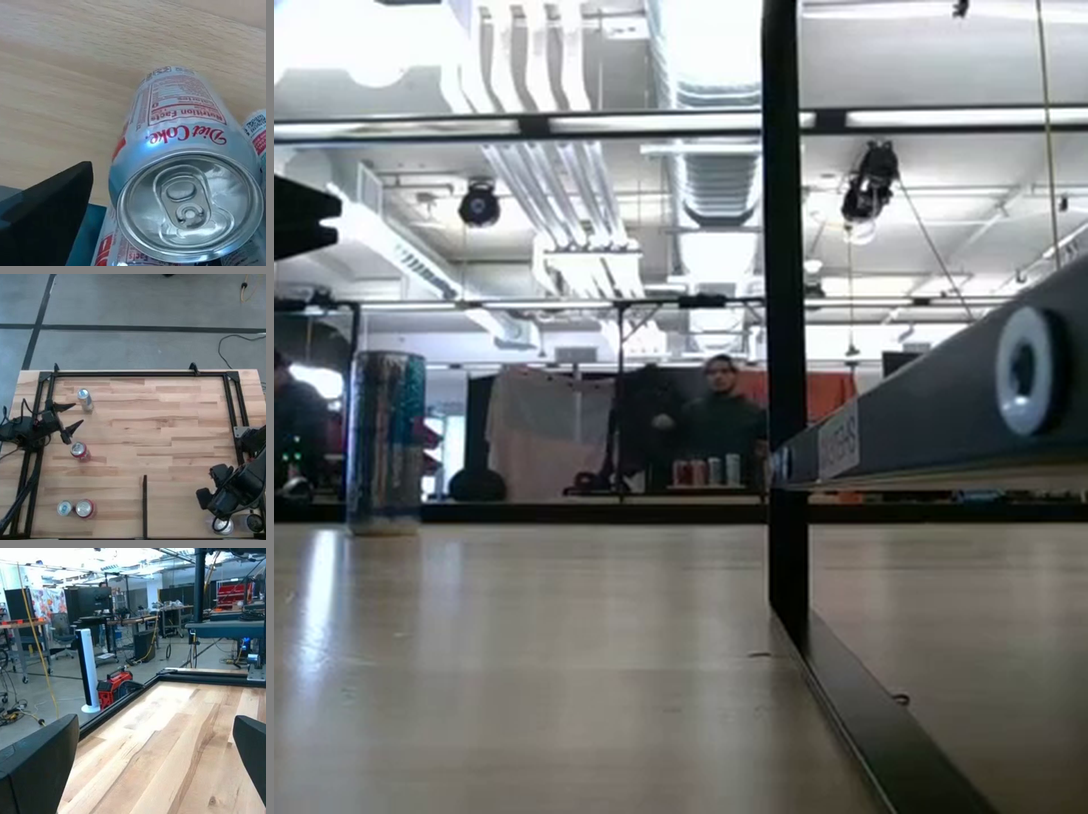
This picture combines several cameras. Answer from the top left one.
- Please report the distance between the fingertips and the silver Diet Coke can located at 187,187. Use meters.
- about 0.020 meters
